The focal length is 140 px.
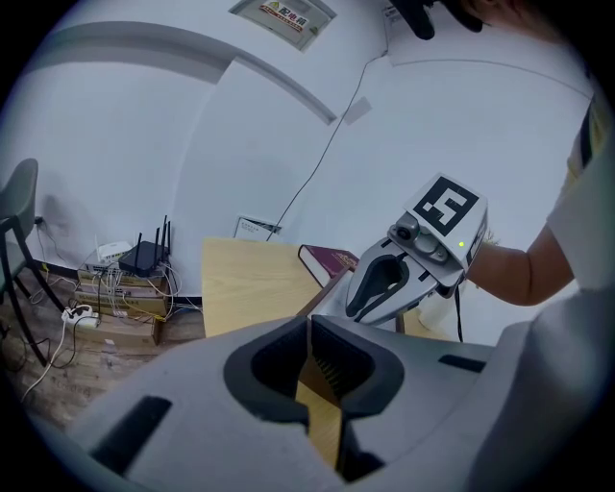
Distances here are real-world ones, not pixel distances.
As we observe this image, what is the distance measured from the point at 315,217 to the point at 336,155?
0.431 metres

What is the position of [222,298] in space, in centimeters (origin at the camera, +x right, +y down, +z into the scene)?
(-14.4, 9.1, 22.0)

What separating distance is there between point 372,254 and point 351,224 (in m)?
0.562

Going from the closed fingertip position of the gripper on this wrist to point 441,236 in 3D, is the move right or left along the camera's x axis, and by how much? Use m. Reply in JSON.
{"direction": "right", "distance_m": 0.125}

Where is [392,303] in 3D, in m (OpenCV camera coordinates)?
(0.093, 0.063, 0.138)

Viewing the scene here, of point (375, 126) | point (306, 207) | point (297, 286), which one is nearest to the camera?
point (297, 286)

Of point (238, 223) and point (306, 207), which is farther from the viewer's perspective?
point (306, 207)

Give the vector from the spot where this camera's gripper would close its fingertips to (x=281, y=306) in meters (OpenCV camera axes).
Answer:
(-0.057, 0.064, 0.154)

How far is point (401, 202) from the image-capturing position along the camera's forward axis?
538 mm

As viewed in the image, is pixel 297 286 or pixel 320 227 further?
pixel 320 227

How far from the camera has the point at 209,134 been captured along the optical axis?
1.630 ft

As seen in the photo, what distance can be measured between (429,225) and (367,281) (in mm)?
99

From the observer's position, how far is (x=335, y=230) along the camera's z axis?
79.5 centimetres

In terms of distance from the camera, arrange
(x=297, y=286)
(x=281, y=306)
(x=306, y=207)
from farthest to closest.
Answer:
1. (x=306, y=207)
2. (x=297, y=286)
3. (x=281, y=306)

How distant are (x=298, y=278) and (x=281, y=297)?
0.091 meters

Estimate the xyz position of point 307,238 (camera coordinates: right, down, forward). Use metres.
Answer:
(0.008, -0.042, 0.959)

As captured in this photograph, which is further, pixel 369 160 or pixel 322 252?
pixel 369 160

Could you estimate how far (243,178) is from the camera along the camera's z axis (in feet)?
2.282

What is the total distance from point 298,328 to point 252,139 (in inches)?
32.84

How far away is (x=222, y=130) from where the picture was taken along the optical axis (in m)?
0.519

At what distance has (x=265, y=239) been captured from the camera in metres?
0.845

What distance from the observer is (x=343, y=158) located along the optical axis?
2.591 ft

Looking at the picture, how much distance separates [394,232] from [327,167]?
867 millimetres

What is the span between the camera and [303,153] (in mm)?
789

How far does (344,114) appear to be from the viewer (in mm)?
724

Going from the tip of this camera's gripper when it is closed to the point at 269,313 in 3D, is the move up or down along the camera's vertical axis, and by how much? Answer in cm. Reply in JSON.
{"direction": "down", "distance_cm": 6.8}

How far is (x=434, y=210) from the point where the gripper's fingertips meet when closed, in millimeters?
157
